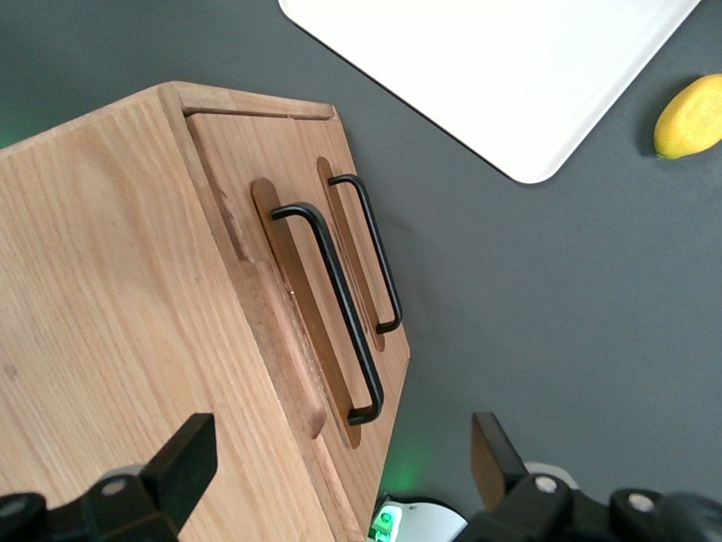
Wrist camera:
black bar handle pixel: [348, 304]
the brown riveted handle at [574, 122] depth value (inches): Not in the image
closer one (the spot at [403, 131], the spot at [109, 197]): spot at [109, 197]
